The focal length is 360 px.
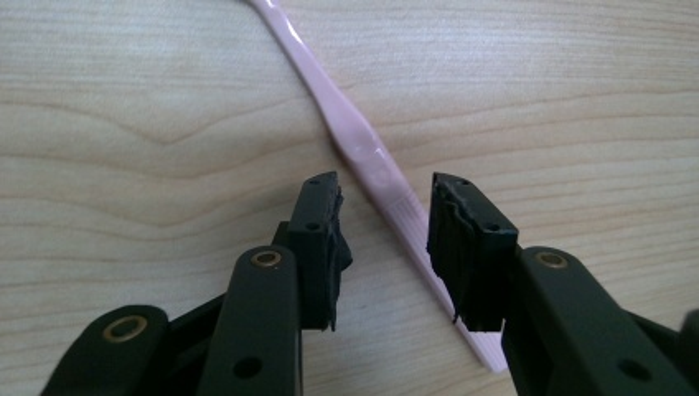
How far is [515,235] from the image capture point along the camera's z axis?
73mm

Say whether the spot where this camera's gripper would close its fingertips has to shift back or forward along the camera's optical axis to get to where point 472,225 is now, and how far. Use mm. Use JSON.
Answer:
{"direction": "back", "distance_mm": 36}

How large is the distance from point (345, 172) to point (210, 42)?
0.06m

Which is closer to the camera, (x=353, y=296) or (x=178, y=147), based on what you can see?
(x=178, y=147)

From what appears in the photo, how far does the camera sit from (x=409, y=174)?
0.401 ft

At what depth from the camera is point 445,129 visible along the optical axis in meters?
0.12

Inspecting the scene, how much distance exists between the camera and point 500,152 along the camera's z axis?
0.422 ft

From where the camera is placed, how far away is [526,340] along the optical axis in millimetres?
69

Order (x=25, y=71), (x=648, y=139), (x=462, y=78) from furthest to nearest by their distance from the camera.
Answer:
(x=648, y=139) > (x=462, y=78) > (x=25, y=71)

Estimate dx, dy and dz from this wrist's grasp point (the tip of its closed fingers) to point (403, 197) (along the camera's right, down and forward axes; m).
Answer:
(0.008, -0.008, 0.008)

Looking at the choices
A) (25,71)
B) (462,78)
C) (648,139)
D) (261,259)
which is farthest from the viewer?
(648,139)

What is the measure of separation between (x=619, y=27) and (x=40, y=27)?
0.18m

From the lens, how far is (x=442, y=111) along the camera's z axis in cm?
12.1

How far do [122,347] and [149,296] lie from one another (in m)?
0.07

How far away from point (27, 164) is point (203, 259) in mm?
53

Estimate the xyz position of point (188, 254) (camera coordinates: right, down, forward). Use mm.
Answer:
(-50, 18, 111)

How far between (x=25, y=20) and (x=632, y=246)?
8.73 inches

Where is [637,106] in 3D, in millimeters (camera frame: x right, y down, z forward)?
(112, -36, 139)

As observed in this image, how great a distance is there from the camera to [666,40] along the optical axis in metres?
0.14

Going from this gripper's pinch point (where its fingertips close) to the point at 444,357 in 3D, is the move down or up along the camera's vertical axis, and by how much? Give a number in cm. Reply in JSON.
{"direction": "down", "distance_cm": 5.5}

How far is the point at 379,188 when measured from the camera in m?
0.12

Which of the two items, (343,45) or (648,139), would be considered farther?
(648,139)

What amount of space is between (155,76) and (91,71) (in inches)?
0.63

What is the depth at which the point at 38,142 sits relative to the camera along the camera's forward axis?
9.7cm

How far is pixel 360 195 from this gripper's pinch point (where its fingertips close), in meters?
0.01

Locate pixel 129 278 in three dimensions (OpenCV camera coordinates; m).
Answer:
(-0.067, 0.024, 0.108)

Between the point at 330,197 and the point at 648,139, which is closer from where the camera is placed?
the point at 330,197
